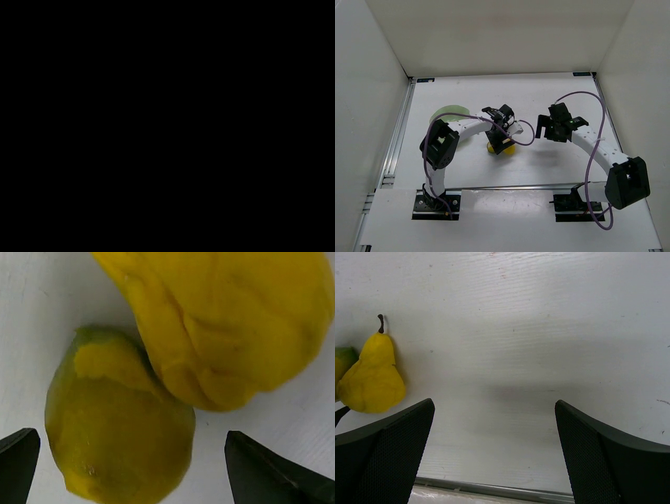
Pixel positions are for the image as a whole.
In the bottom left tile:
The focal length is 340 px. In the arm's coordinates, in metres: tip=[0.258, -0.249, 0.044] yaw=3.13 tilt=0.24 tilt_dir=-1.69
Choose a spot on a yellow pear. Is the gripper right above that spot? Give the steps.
Yellow pear: at (217, 293)
Spot straight below the gripper: (130, 437)
Gap right in the picture ≈ 0.025 m
Gap up in the picture ≈ 0.073 m
Picture right, in the arm's axes = (cos(yaw), sin(yaw)) = (cos(3.13), sin(3.13)) = (-1.000, 0.012)
Picture up, in the arm's axes = (-sin(yaw), cos(yaw)) = (-0.012, -1.000)
Move = gap right × picture right + gap up × picture up = 0.025 × (-1.000, 0.012) + 0.073 × (-0.012, -1.000) = (-0.026, -0.073) m
New position = tip + move = (0.258, -0.249) + (-0.026, -0.073) = (0.232, -0.322) m
Distance to move = √((-0.026)² + (-0.073)²) = 0.077 m
Lined up (within 0.02 m)? 0.077 ≥ 0.02, so no
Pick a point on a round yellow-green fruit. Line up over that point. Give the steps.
Round yellow-green fruit: at (118, 435)
Spot straight below the gripper: (130, 437)
Gap right in the picture ≈ -0.002 m
Gap up in the picture ≈ 0.022 m
Picture right, in the arm's axes = (cos(yaw), sin(yaw)) = (cos(3.13), sin(3.13)) = (-1.000, 0.012)
Picture up, in the arm's axes = (-sin(yaw), cos(yaw)) = (-0.012, -1.000)
Move = gap right × picture right + gap up × picture up = -0.002 × (-1.000, 0.012) + 0.022 × (-0.012, -1.000) = (0.002, -0.022) m
New position = tip + move = (0.258, -0.249) + (0.002, -0.022) = (0.260, -0.271) m
Distance to move = √(0.002² + (-0.022)²) = 0.022 m
Lined up to begin with (within 0.02 m)? 0.022 ≥ 0.02, so no
